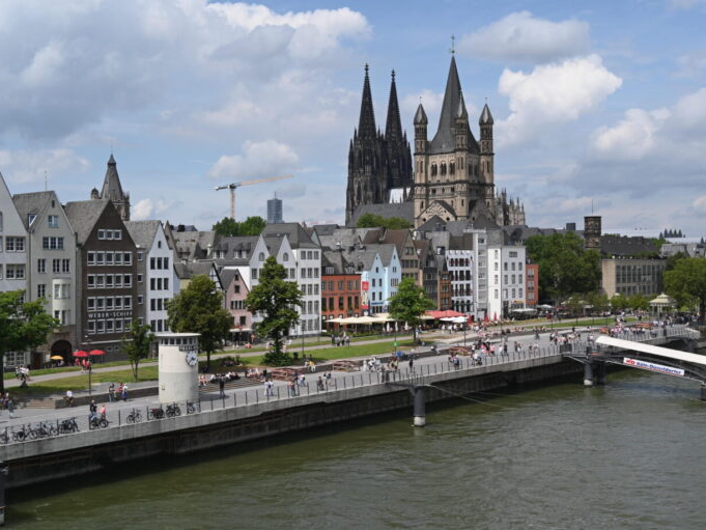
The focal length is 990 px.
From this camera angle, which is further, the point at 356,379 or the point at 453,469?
the point at 356,379

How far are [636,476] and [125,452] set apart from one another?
1111 inches

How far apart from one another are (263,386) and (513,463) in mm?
21345

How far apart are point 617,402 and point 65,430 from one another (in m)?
46.4

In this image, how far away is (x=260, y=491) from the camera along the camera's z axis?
1984 inches

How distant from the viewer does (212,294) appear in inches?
3145

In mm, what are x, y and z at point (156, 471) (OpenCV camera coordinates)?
(-10880, 11397, 54720)

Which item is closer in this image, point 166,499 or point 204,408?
point 166,499

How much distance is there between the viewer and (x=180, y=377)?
59373 millimetres

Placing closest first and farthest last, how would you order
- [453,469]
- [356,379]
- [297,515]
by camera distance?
[297,515] < [453,469] < [356,379]

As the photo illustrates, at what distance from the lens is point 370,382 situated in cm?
7206

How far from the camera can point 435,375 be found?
251ft

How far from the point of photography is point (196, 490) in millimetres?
50609

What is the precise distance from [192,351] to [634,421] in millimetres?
31969

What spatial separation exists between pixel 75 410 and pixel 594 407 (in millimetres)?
40417

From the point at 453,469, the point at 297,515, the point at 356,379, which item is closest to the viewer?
the point at 297,515

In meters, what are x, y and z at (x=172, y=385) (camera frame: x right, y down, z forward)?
(-10.81, 7.21, 59.34)

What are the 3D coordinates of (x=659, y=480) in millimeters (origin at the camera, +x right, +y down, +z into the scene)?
(16195, 11382, 52126)

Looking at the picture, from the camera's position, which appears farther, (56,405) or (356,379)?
(356,379)

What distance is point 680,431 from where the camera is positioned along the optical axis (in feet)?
216

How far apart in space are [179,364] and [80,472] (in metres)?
9.04

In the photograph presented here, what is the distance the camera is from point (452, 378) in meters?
78.1

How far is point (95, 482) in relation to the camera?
52.1 metres
